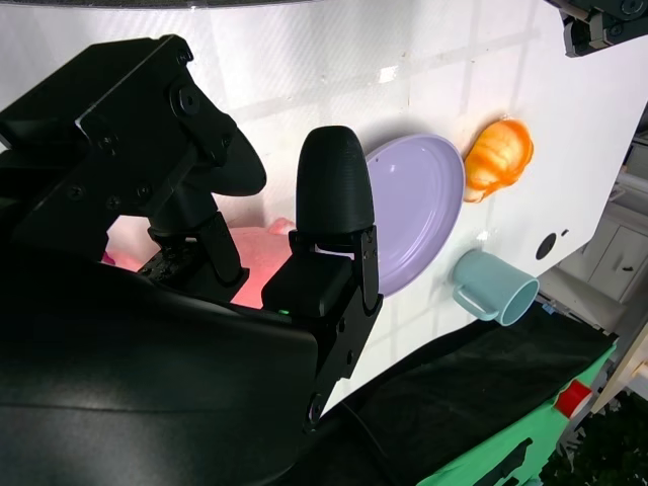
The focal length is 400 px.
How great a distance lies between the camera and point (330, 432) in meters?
0.921

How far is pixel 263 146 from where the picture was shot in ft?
0.997

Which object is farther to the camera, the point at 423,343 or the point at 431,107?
the point at 423,343

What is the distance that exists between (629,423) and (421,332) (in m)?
3.367

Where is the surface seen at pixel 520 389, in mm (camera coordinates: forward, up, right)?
(932, -338, 457)

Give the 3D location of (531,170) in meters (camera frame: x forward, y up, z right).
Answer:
(0.564, 0.107, 0.290)

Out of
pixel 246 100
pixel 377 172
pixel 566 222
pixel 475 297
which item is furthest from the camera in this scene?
pixel 566 222

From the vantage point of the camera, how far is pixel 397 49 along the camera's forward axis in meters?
0.331

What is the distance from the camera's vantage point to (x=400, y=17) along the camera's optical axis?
12.50 inches

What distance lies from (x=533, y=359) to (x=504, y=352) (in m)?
0.069

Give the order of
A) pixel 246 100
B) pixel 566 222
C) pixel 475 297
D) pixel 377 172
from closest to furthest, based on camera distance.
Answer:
pixel 246 100
pixel 377 172
pixel 475 297
pixel 566 222

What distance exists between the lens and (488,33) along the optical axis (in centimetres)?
38.3

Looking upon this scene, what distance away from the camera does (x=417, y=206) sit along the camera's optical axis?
0.445m

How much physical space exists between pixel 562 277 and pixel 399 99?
2215mm

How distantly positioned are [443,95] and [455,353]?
77.8 centimetres

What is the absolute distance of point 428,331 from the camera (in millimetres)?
627

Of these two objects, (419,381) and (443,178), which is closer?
(443,178)

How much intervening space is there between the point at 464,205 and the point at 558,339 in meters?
0.752

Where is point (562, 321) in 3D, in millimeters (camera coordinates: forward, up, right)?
(1088, -208, 648)

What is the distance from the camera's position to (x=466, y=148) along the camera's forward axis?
1.482 feet

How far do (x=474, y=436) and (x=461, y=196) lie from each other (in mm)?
629

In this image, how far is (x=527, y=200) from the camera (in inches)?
23.71

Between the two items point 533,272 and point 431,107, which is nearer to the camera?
point 431,107
